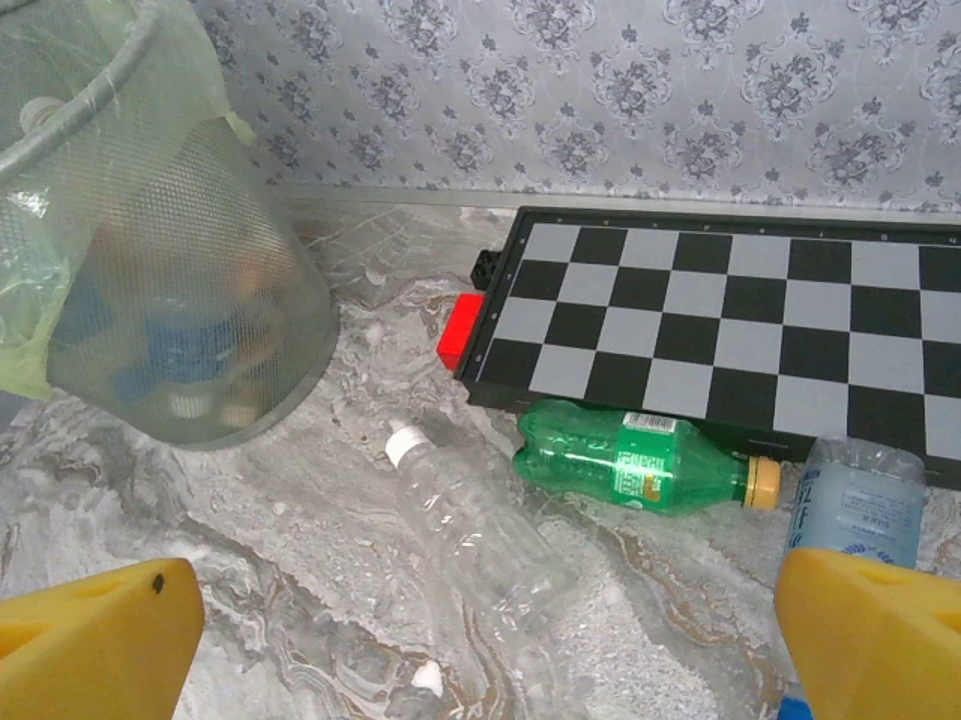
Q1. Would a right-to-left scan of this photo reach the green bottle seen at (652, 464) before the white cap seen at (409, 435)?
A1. yes

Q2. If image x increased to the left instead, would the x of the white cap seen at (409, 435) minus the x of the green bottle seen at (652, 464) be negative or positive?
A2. positive

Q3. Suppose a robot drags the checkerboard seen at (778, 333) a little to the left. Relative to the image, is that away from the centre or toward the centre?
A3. toward the centre

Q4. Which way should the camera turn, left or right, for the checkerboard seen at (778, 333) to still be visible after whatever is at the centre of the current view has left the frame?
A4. right

